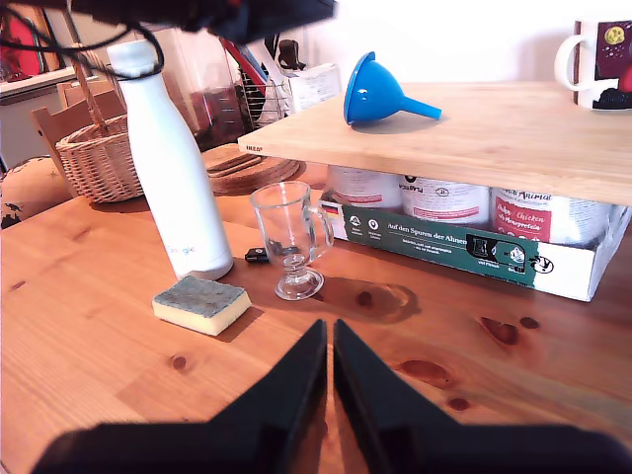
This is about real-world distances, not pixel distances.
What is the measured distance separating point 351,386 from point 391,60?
827 mm

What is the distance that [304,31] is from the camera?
922mm

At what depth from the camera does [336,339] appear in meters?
0.12

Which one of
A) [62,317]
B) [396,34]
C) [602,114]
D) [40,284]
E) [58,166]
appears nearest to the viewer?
[602,114]

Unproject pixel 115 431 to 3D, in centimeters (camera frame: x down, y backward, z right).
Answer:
(2.4, -5.6, -2.6)

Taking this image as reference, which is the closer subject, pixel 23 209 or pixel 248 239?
pixel 248 239

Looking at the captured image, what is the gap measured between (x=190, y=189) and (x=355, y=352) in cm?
41.9

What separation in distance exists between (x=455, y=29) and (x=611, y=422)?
2.066ft

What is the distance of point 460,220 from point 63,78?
2306 millimetres

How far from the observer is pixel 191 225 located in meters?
0.50

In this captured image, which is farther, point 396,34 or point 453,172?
point 396,34

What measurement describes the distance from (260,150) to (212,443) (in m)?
0.51

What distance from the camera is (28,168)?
101.1cm

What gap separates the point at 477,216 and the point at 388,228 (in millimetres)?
99

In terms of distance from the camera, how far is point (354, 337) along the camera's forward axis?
117 mm

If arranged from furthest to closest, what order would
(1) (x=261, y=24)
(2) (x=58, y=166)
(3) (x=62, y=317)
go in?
(2) (x=58, y=166) → (3) (x=62, y=317) → (1) (x=261, y=24)

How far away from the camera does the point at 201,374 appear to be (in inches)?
15.86

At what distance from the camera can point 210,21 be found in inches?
10.77

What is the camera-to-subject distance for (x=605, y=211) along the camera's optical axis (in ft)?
1.29

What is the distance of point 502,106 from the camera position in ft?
1.61

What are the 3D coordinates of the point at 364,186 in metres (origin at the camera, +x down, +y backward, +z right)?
(-0.058, -0.509, 0.048)

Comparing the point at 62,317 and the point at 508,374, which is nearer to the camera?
the point at 508,374

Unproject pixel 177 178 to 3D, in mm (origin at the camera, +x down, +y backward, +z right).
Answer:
(-62, -479, -154)
